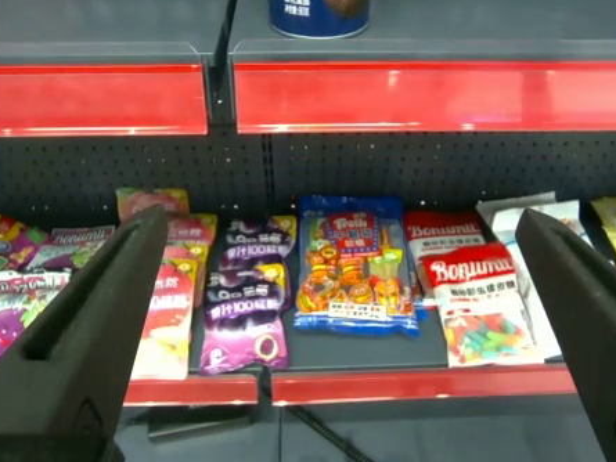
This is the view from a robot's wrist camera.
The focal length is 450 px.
Who's farther from the camera here, point (x=168, y=448) or point (x=298, y=176)? Return JSON.
Answer: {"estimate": "point (x=168, y=448)"}
the depth at point (x=392, y=204), in inches? Return JSON.
Answer: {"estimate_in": 28.0}
What's the camera depth reading for point (x=280, y=336), in inches? Return JSON.
Answer: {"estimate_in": 22.7}
